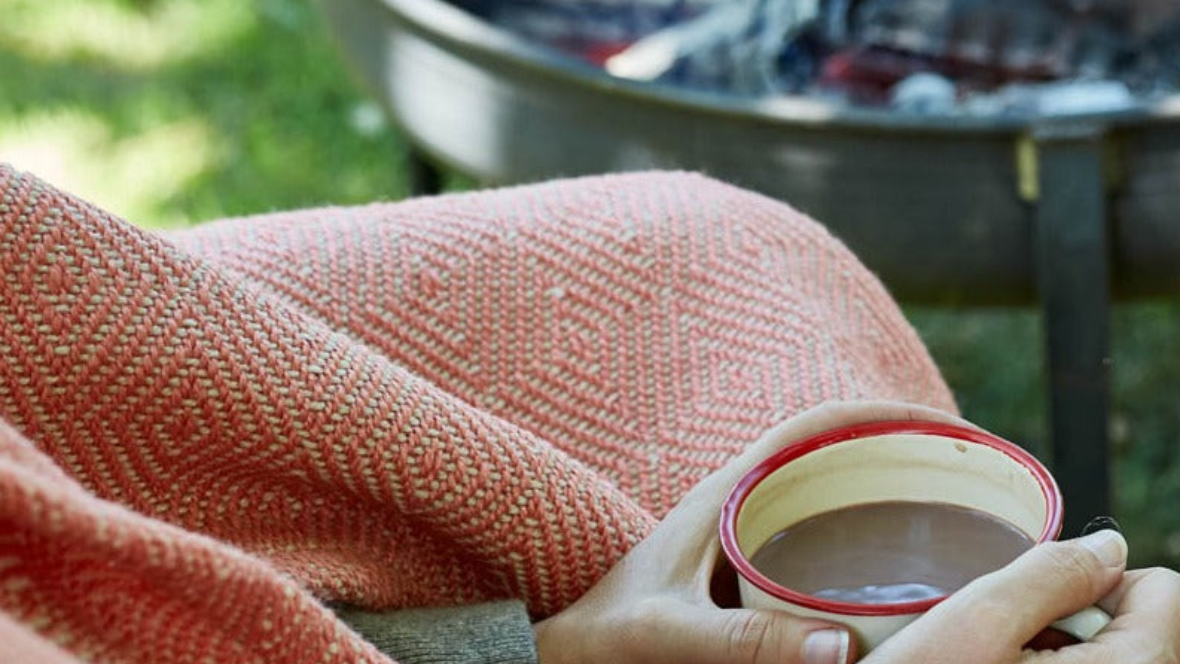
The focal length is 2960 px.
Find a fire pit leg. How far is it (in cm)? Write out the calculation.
Position in the image: (1073, 304)
Edge pixels: (1061, 124), (1076, 530)
Span in pixels = √((1076 - 1061)² + (530 - 124)²) = 406 px
Actual span ≈ 15.7 cm
Depth = focal length · actual span / span in pixels = 2960 · 15.7 / 406 = 114.5 cm
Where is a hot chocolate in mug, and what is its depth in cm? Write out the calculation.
Position in the image: (887, 529)
Edge pixels: (722, 547), (1061, 505)
Span in pixels = √((1061 - 722)² + (547 - 505)²) = 342 px
Actual span ≈ 8.8 cm
Depth = focal length · actual span / span in pixels = 2960 · 8.8 / 342 = 76.2 cm
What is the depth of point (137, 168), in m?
1.745
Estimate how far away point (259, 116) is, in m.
1.821
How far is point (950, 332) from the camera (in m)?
1.657
